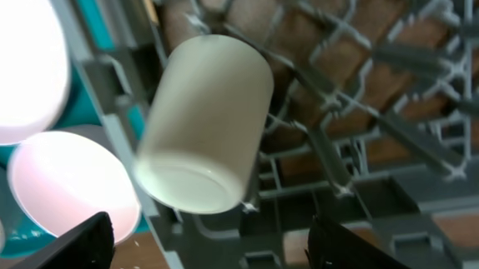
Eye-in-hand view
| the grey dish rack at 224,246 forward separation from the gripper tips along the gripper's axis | 7 cm. |
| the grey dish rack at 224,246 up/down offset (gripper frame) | 8 cm down. |
